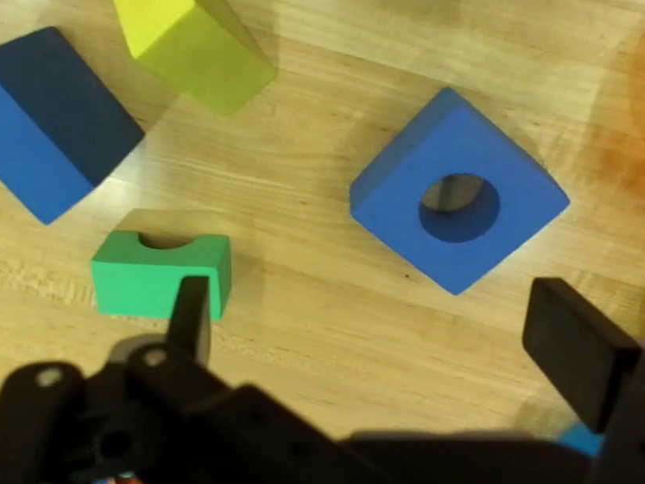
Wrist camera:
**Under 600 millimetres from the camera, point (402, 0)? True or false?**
true

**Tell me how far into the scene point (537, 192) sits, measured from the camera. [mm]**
The camera is 289 millimetres from point (537, 192).

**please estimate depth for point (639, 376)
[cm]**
That's 11.4 centimetres.

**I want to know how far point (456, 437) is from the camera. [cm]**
Roughly 9.9 centimetres.

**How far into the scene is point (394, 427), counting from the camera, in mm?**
About 427 millimetres.

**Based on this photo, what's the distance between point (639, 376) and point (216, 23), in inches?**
Looks like 8.3 inches.

